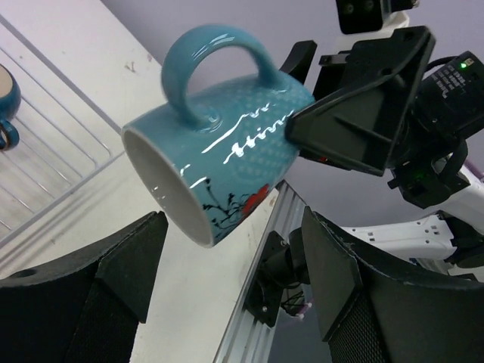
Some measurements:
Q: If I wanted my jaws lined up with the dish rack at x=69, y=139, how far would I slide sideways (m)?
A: 0.249 m to the left to line up with the dish rack at x=69, y=139.
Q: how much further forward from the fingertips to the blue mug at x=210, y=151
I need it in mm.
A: It's 20 mm.
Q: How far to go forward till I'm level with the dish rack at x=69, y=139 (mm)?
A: 255 mm.
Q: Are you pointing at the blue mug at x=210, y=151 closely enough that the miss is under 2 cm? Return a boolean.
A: false
